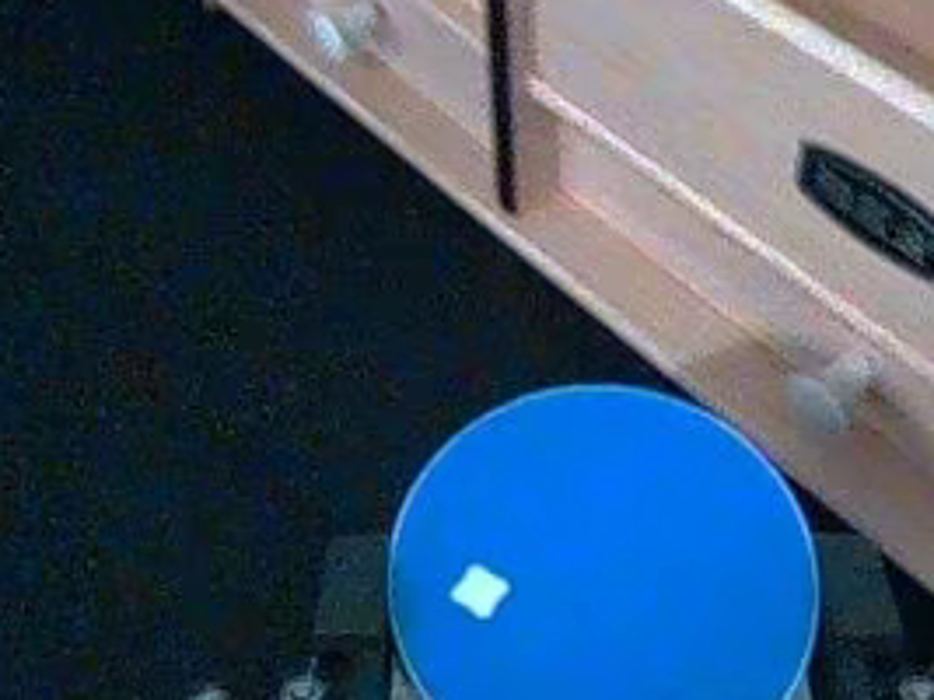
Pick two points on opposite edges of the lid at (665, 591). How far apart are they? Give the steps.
True span ≈ 4.7 cm
Endpoints: (390, 591), (816, 591)
Apparent span = 816 - 390 = 426 px
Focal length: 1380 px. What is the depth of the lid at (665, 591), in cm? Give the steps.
Distance = focal length × true span / apparent span = 1380 × 4.7 / 426 = 15.2 cm
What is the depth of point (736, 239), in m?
0.239
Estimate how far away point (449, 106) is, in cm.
30.9
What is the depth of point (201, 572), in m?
0.243
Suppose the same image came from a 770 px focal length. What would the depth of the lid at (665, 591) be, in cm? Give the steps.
Distance = focal length × true span / apparent span = 770 × 4.7 / 426 = 8.5 cm
